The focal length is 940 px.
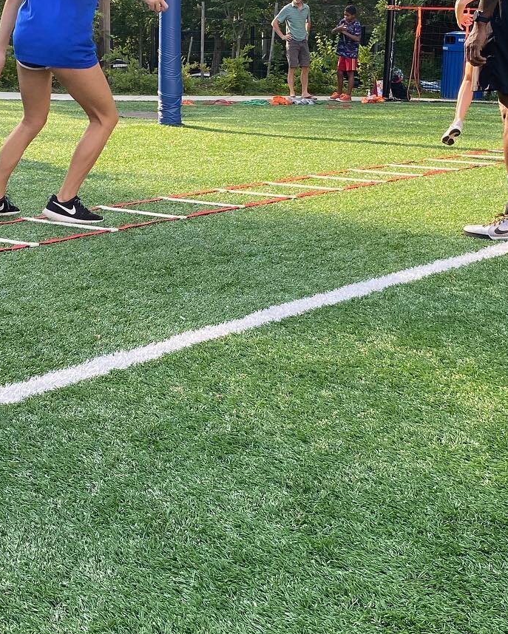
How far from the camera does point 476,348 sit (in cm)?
327

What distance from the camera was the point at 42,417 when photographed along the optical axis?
2613 mm

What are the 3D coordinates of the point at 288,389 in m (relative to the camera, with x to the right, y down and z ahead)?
(0.10, 0.21, 2.84)

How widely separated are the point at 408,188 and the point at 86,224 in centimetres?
264

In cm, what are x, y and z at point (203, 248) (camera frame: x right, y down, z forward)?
(-25, -34, 468)

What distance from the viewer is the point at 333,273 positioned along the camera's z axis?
4.27m

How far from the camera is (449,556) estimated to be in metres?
1.94

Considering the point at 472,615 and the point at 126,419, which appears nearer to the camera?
the point at 472,615

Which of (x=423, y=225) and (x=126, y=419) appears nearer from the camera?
(x=126, y=419)

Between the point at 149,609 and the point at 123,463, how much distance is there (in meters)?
0.62

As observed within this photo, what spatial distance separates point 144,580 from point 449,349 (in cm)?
170

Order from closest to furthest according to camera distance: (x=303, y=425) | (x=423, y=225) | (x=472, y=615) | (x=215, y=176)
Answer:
(x=472, y=615), (x=303, y=425), (x=423, y=225), (x=215, y=176)

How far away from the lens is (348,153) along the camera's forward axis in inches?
362

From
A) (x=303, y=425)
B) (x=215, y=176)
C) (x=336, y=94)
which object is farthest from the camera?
(x=336, y=94)

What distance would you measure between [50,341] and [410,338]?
126 cm

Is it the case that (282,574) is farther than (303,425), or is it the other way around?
(303,425)

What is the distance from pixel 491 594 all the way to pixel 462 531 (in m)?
0.23

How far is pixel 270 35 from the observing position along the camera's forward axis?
110 feet

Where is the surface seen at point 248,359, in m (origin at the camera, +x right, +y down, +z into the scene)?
(-0.02, 0.14, 3.10)

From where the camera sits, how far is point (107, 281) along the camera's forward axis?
4040 millimetres

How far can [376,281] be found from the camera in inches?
164

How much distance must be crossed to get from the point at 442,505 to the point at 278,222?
11.2ft

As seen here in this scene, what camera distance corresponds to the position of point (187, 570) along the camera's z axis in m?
1.88
